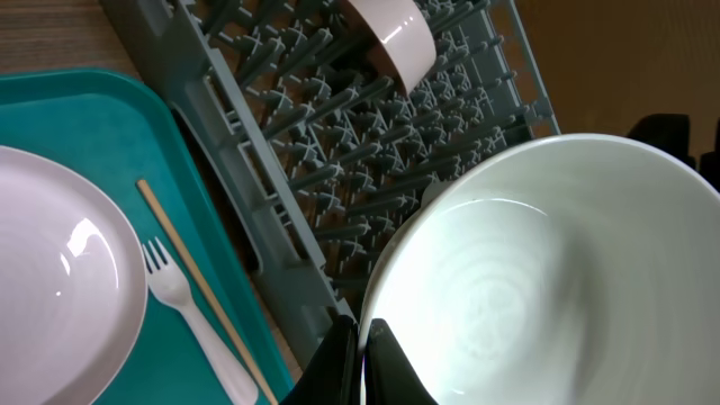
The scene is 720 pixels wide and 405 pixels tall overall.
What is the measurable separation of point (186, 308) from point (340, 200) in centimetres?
16.1

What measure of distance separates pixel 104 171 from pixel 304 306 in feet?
0.589

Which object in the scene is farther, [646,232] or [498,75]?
[498,75]

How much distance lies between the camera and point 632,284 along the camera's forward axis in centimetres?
13.2

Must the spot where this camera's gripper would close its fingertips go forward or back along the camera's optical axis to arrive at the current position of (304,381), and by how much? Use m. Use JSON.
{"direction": "back", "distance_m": 0.034}

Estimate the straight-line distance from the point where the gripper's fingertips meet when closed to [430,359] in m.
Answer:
0.049

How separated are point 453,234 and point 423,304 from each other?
0.027 m

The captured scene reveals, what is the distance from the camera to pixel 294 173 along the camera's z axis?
1.146 feet

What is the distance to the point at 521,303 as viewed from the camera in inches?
5.48

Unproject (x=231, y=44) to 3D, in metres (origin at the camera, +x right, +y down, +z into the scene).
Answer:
(-0.119, -0.146, 0.333)

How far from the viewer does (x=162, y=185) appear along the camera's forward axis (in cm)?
28.9

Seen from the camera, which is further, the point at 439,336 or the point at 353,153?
the point at 353,153

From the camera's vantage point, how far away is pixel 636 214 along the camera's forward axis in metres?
0.121

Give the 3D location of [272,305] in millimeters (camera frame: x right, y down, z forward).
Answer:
(-78, 90, 321)

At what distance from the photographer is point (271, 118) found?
343 millimetres

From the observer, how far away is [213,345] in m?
0.286

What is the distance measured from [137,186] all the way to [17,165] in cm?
6.8

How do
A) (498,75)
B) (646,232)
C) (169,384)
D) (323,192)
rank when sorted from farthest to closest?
1. (498,75)
2. (323,192)
3. (169,384)
4. (646,232)

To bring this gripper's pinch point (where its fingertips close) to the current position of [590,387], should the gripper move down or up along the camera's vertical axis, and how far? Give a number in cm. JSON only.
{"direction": "down", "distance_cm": 3.5}

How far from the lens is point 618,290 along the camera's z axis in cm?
13.4

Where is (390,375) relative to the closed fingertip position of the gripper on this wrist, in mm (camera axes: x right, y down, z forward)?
(6, -4, -32)

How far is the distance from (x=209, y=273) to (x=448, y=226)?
0.787 ft

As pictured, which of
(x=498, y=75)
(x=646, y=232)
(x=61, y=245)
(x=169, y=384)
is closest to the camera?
(x=646, y=232)

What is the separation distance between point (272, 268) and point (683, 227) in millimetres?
252

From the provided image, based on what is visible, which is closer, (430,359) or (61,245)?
(430,359)

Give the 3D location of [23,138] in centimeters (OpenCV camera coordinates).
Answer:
(-22.6, -4.3, 24.2)

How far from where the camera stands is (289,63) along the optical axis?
1.135 feet
